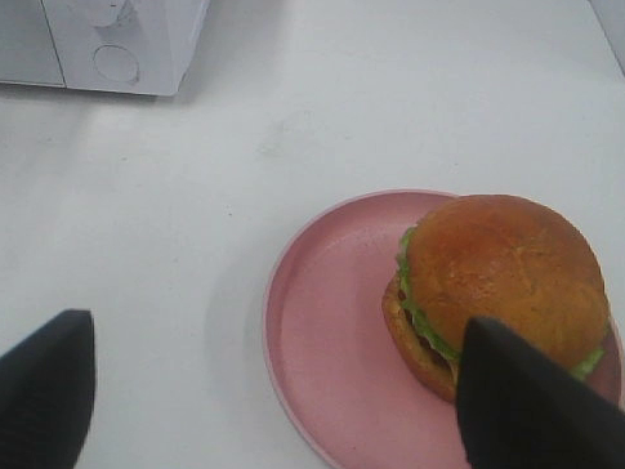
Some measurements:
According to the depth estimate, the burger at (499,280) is 30.6 cm from the camera.
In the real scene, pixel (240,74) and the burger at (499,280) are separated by 33.7 cm, point to point.
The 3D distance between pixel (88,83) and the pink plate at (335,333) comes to 29.1 cm.
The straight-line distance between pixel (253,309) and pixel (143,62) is 22.1 cm.
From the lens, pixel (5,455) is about 7.9 cm away.
